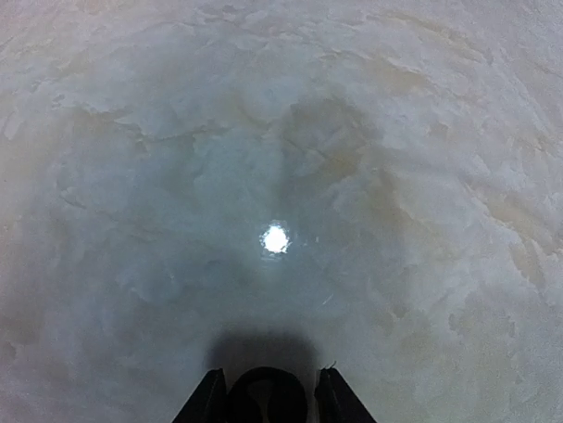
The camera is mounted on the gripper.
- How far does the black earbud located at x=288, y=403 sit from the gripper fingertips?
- 0.9 cm
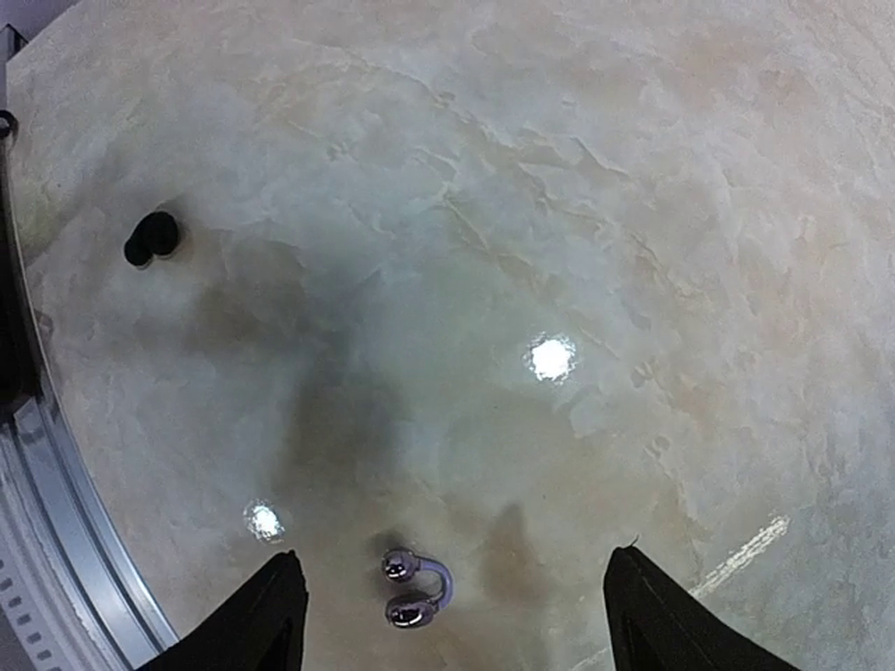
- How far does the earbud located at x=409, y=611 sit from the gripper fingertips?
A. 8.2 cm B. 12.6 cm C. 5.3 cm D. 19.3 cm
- A
